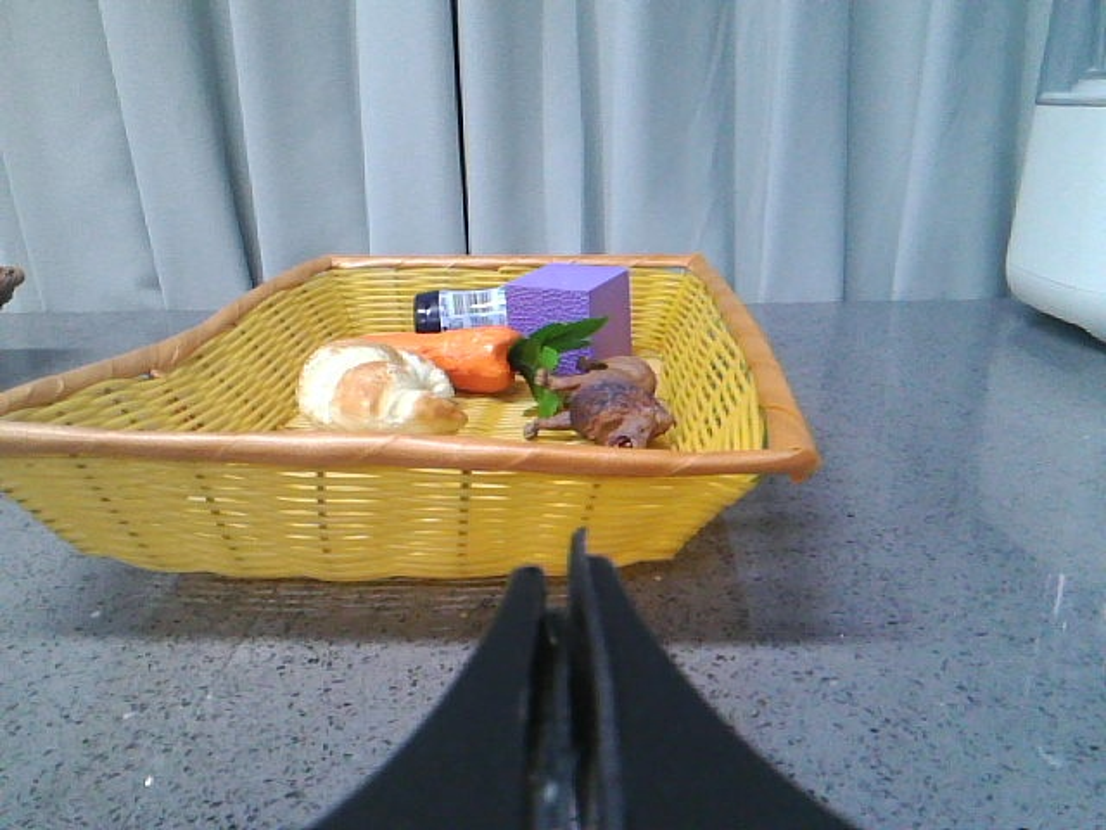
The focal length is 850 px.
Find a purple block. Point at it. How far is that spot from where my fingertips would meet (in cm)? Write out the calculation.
Where the fingertips would meet: pixel (569, 628), depth ≈ 11.7 cm
Purple block: pixel (571, 312), depth ≈ 50.9 cm
Forward = object depth − fingertip depth = 50.9 − 11.7 = 39.2 cm
Right of the fingertips ≈ 1.1 cm
Down from the fingertips ≈ -8.2 cm
Total distance = √(forward² + right² + down²) = √(39.2² + 1.1² + (-8.2)²) = 40.1 cm
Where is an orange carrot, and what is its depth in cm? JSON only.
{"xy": [462, 353], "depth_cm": 50.2}
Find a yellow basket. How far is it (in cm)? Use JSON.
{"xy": [400, 504], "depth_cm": 26.9}
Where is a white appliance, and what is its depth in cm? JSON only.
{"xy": [1061, 189], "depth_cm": 60.3}
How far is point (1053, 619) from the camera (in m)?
0.300
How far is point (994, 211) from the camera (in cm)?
72.3
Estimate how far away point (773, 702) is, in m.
0.262
